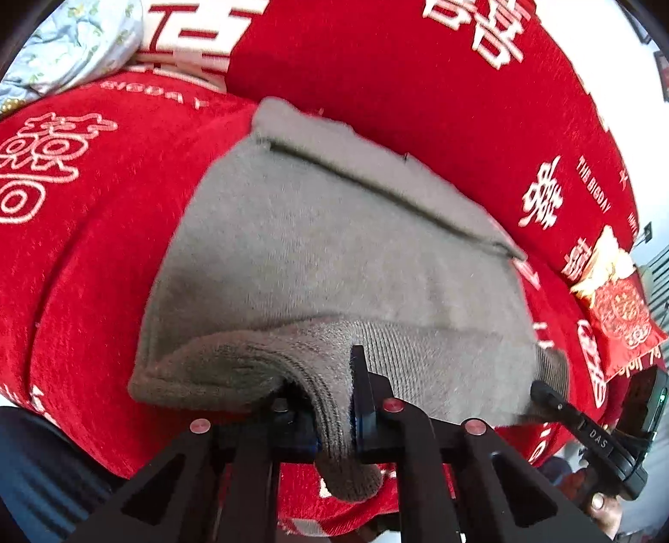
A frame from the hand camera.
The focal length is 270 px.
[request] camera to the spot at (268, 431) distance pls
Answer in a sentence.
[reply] Measured from the camera, the spot at (268, 431) is 64 mm away.
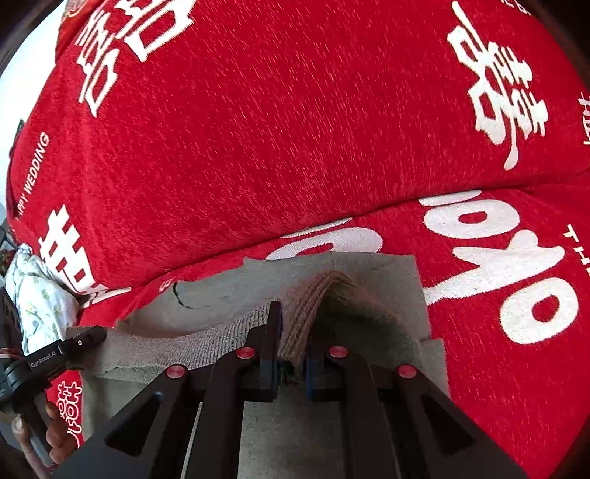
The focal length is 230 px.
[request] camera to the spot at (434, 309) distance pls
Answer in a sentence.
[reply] Measured from the camera, the spot at (434, 309) is 156 mm away.
